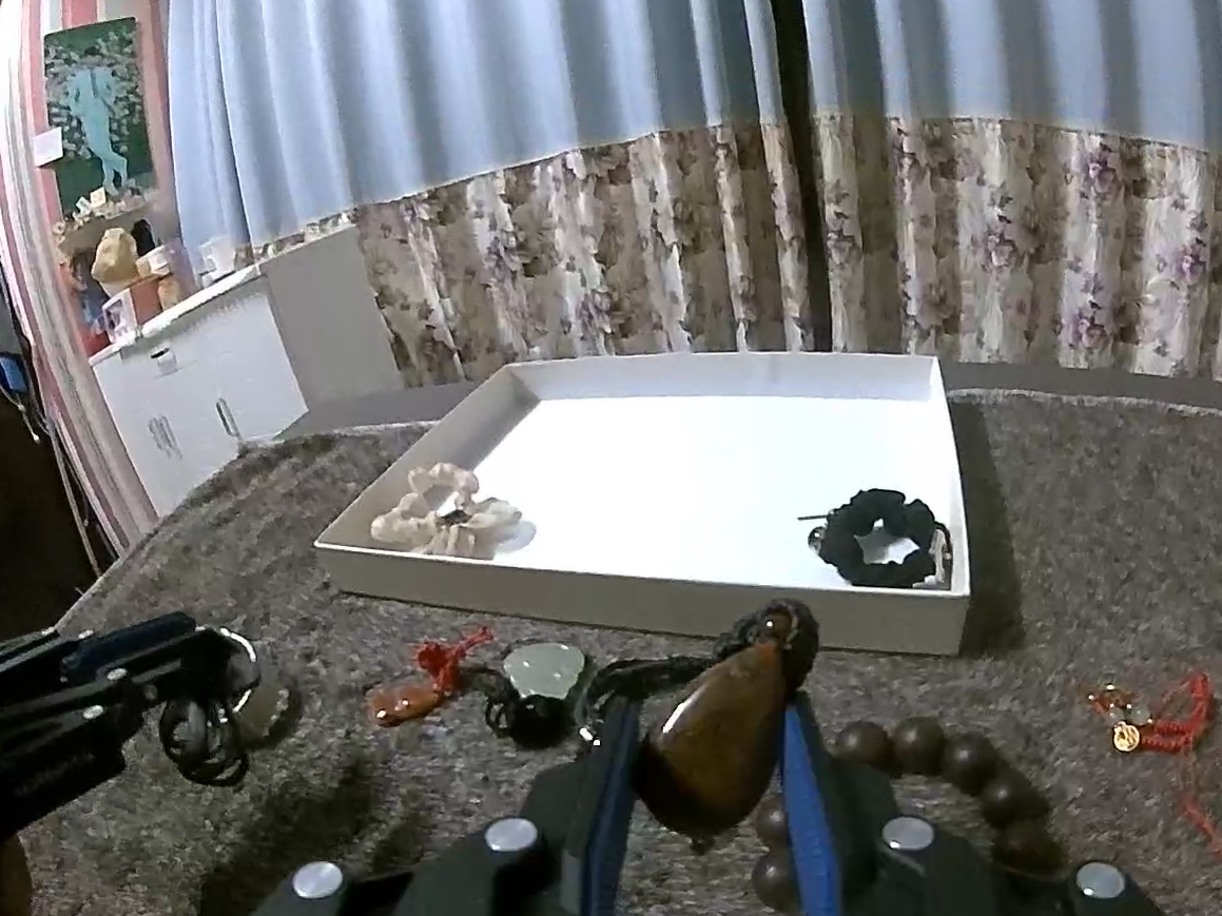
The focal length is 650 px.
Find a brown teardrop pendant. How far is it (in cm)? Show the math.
Location: (705, 766)
Edge pixels: (657, 819), (783, 676)
Span in the image = √((783 − 657)² + (819 − 676)²) = 191 px
True span ≈ 3.5 cm
Distance = focal length × true span ÷ span in the image = 650 × 3.5 ÷ 191 = 11.9 cm
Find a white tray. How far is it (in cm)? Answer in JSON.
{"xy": [671, 486], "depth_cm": 37.7}
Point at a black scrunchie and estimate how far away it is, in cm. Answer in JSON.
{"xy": [835, 543], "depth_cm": 28.9}
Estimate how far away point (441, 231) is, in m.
1.509
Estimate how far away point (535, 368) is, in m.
0.492
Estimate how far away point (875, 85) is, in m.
1.134
